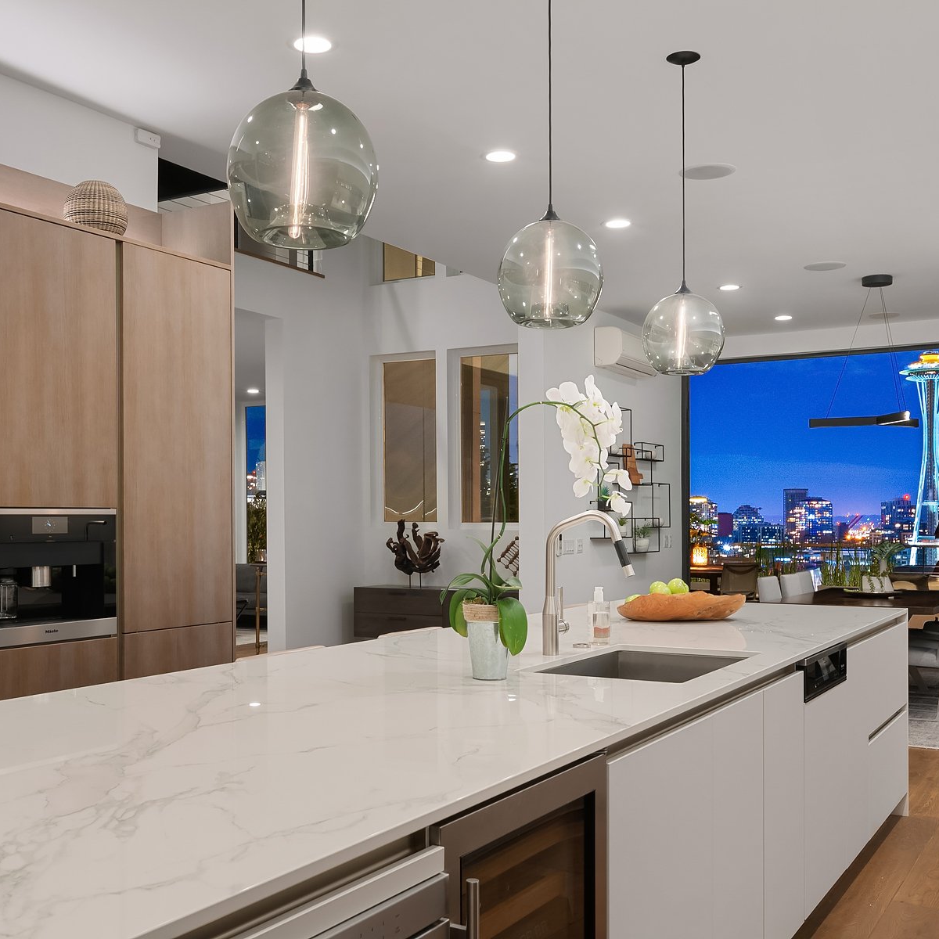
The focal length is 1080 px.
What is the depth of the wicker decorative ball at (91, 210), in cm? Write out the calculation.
Opposite edges: (66, 198), (128, 216)
Real size ≈ 22.2 cm
Apparent size = √((128 − 66)² + (216 − 198)²) = 65 px
Distance from the camera = focal length × real size / apparent size = 1080 × 22.2 / 65 = 368.9 cm
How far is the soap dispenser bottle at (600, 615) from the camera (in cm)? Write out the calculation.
Opposite edges: (599, 586), (599, 644)
Real size ≈ 16.0 cm
Apparent size = 644 − 586 = 58 px
Distance from the camera = focal length × real size / apparent size = 1080 × 16.0 / 58 = 297.9 cm
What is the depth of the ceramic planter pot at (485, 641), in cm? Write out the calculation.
Opposite edges: (481, 603), (493, 680)
Real size ≈ 16.0 cm
Apparent size = √((493 − 481)² + (680 − 603)²) = 78 px
Distance from the camera = focal length × real size / apparent size = 1080 × 16.0 / 78 = 221.5 cm
